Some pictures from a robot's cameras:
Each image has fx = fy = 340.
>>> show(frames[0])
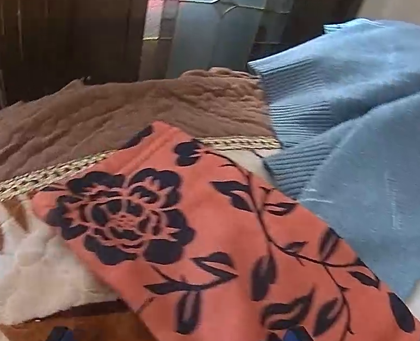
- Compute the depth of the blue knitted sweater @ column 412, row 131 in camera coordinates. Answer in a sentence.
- I'd estimate 25.0 centimeters.
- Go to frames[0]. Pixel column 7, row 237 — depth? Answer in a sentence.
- That's 13.7 centimeters.
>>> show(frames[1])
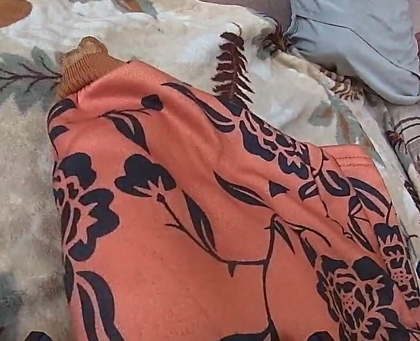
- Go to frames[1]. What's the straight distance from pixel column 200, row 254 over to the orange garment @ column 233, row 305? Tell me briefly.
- Around 2.1 centimeters, point to point.
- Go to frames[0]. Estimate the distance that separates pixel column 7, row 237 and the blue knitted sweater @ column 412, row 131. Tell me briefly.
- Close to 30.1 centimeters.
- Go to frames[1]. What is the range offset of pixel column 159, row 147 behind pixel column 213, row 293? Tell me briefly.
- 4.1 centimeters more distance.
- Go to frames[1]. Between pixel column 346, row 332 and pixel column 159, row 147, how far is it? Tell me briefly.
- Best guess: 12.3 centimeters.
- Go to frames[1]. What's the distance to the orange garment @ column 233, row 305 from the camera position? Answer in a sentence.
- The orange garment @ column 233, row 305 sits about 10.7 centimeters away.
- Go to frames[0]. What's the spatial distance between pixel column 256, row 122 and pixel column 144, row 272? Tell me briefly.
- Approximately 16.9 centimeters.
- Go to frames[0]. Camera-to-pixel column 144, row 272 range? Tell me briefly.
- Roughly 13.9 centimeters from the viewpoint.
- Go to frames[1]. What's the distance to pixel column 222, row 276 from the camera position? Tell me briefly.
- 11.3 centimeters, roughly.
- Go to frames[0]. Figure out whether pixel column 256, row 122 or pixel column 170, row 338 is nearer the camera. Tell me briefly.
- Pixel column 170, row 338, I think.
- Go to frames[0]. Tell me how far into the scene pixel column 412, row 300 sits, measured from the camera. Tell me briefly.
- Close to 18.1 centimeters.
